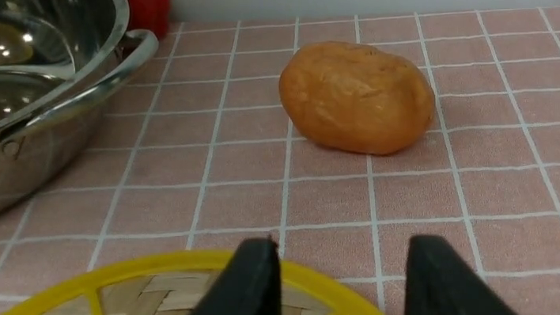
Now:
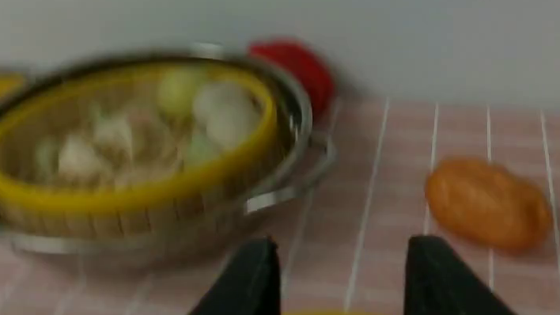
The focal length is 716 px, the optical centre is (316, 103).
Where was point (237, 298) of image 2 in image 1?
on the gripper
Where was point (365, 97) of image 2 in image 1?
[211, 20]
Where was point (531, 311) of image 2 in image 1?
[420, 212]
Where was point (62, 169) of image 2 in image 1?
out of view
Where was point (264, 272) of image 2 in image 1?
on the gripper
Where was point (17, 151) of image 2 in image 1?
out of view
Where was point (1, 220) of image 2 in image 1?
out of view
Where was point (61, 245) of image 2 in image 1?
out of view
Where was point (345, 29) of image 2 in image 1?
out of view
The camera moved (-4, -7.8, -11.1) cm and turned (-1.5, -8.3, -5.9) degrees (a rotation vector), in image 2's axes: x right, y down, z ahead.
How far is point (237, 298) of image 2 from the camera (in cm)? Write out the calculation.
Match in image 1: it moves with the camera, so can't triangulate
Depth ≈ 9.3 cm
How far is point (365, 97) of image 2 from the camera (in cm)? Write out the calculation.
Match in image 1: (211, 20)
Lens distortion: small
Without the rotation = (211, 20) rotated by (1.5, 8.3, 5.9) degrees = (325, -3)
Disparity in y = -3 − 97 = -100 px
Pixels from centre = -3 − 103 = -106 px
Depth = (focal length × move down − pixels from centre × move ahead) / disparity = (716 × (-7.8) − (-106) × (-11.1)) / (-100) = (-5584.8 − 1176.6) / (-100) = -6761.4 / (-100) = 67.6 cm
